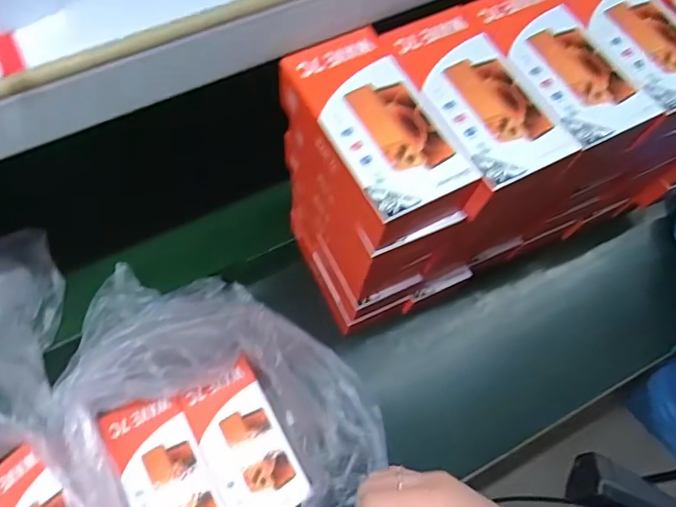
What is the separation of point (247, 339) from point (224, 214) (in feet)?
1.00

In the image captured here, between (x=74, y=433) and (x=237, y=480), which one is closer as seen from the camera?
(x=74, y=433)

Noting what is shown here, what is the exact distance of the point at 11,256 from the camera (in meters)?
0.63

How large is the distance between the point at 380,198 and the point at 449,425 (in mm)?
477

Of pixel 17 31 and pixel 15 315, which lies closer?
pixel 17 31

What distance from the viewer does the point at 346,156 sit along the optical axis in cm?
41.3

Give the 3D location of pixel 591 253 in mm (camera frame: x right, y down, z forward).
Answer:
(421, 0, 887)

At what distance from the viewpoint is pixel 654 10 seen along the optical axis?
52.6 centimetres

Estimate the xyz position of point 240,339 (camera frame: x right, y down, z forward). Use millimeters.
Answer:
(-113, 98, 572)

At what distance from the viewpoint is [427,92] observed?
450mm

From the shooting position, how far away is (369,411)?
609 mm

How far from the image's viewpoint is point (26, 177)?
72.0cm

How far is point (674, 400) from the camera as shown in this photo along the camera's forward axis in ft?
3.18

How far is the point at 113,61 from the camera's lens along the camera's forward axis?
0.37m

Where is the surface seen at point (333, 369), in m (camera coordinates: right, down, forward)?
(-0.007, 0.145, 0.630)

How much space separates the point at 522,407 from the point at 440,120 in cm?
55.5

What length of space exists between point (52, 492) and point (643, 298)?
89.2 centimetres

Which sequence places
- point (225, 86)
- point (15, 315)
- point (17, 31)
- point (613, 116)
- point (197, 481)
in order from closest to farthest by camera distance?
1. point (17, 31)
2. point (613, 116)
3. point (197, 481)
4. point (15, 315)
5. point (225, 86)

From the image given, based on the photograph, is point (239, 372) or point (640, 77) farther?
point (239, 372)

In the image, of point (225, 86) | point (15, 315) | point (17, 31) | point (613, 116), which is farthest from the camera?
point (225, 86)

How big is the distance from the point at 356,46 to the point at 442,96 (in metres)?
0.09

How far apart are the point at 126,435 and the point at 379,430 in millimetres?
293

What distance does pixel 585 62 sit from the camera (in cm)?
49.5
